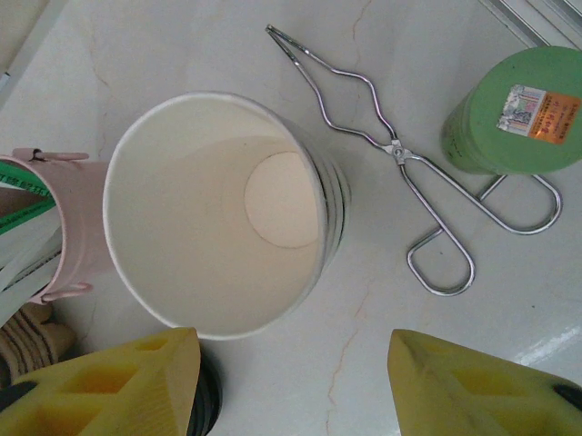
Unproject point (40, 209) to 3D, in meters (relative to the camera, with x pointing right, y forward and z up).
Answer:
(-0.179, 0.255, 0.006)

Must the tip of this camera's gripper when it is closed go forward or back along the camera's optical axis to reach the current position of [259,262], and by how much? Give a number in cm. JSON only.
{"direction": "forward", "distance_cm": 11.2}

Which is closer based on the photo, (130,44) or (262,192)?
(262,192)

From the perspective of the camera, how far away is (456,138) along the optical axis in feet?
0.594

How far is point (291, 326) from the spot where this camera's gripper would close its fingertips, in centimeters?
20.9

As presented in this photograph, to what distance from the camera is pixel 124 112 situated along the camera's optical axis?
32.1 cm

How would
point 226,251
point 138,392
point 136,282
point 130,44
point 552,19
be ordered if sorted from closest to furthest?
point 138,392 < point 136,282 < point 226,251 < point 552,19 < point 130,44

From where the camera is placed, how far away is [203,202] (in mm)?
193

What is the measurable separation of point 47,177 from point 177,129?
0.382 feet

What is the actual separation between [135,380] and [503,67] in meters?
0.162

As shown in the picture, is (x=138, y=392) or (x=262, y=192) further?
(x=262, y=192)

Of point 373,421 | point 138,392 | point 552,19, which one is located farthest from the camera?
point 373,421

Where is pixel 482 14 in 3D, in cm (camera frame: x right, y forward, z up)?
(12.6, 23.1, 13.4)

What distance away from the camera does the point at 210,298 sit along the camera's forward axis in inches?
6.17

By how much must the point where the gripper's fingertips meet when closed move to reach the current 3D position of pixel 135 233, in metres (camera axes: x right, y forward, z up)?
(-0.066, 0.055, 0.027)

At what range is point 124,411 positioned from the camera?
0.056 meters

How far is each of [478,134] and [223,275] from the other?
0.132 meters

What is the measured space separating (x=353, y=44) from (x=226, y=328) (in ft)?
0.715

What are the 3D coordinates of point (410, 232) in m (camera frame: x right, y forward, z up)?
(0.088, 0.260, -0.011)

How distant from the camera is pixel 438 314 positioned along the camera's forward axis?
0.260 meters

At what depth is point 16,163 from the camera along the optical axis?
0.226 meters

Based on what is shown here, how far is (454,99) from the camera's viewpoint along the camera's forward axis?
0.241 metres

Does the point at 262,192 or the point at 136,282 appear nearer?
the point at 136,282

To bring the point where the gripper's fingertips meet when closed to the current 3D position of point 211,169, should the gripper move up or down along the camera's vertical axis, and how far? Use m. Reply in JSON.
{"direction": "up", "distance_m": 0.060}

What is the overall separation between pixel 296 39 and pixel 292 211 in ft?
0.440

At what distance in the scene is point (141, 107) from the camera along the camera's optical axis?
31.5cm

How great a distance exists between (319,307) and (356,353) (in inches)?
1.83
